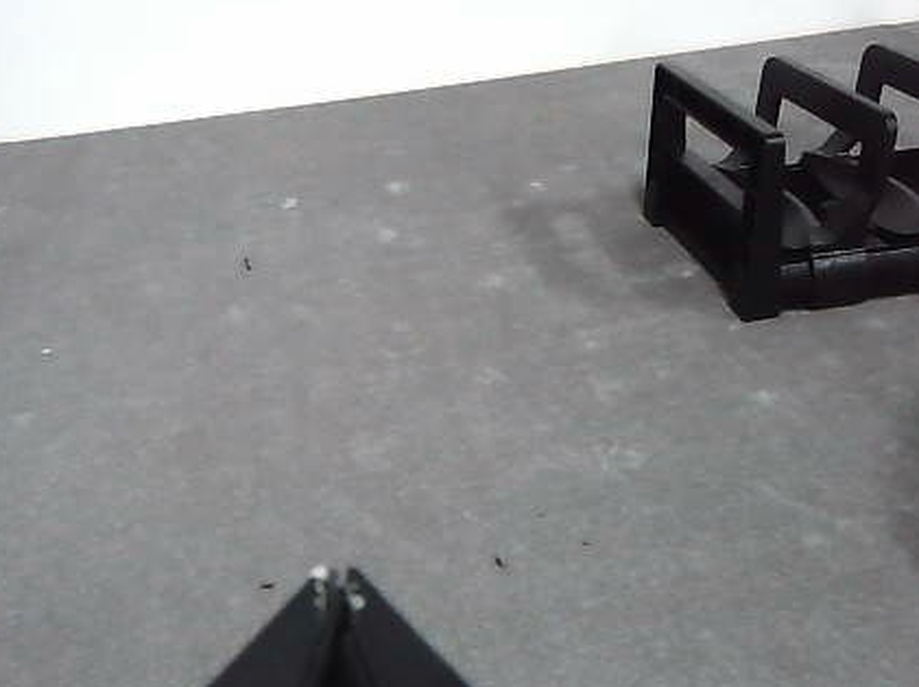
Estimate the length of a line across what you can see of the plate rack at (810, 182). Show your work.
Real size ≈ 10.0 cm
Edge pixels: (823, 77), (844, 303)
Size in pixels = √((844 − 823)² + (303 − 77)²) = 227 px
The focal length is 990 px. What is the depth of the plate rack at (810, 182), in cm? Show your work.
Depth = focal length × real size / size in pixels = 990 × 10.0 / 227 = 43.6 cm
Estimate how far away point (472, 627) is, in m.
0.293
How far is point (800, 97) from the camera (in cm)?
45.4
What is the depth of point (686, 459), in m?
0.349
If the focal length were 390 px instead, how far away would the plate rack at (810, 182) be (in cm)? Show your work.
Depth = focal length × real size / size in pixels = 390 × 10.0 / 227 = 17.2 cm
